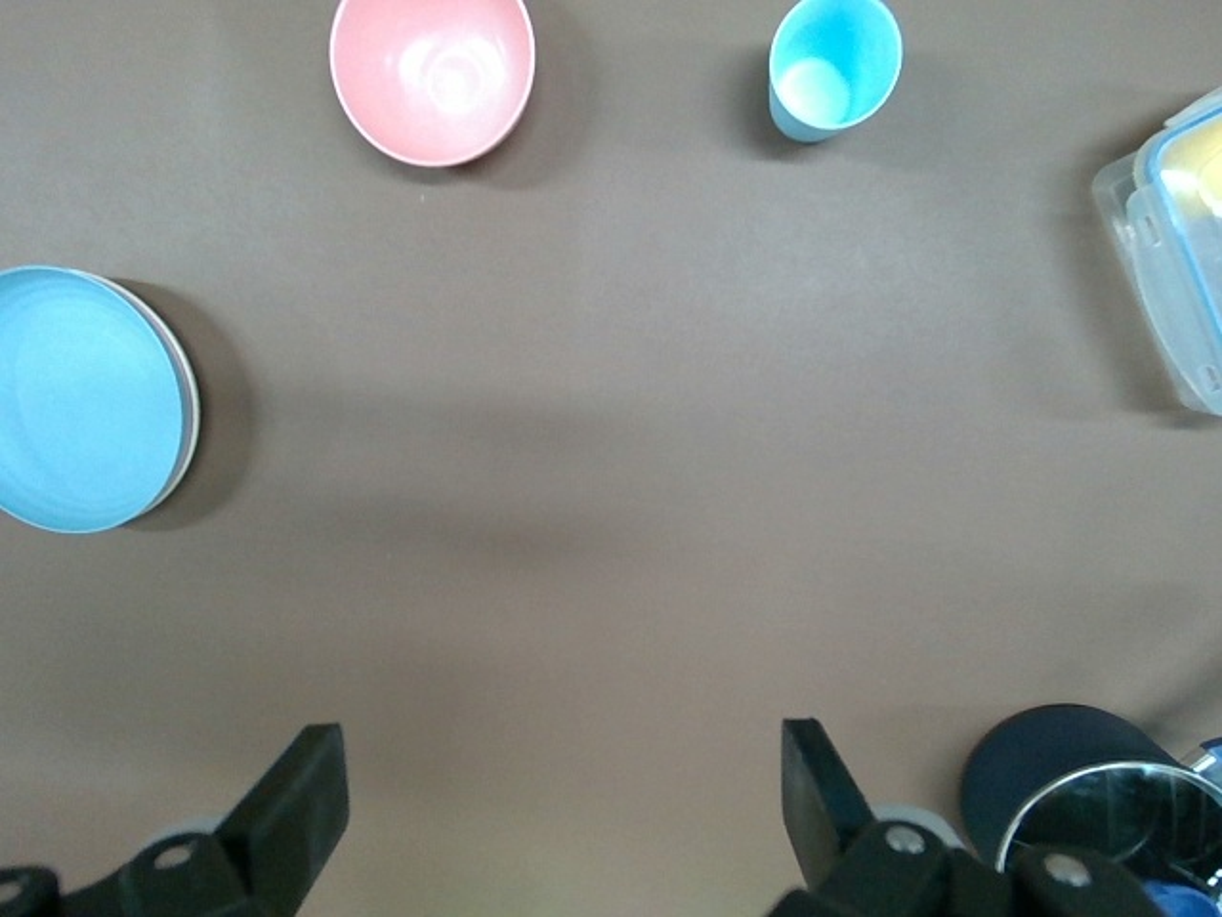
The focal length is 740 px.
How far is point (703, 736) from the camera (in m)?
0.60
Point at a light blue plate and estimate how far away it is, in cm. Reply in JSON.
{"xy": [100, 400], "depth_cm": 56.6}
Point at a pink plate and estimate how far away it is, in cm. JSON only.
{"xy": [434, 75], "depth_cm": 51.1}
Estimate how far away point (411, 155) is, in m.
0.50
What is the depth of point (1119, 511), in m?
0.54
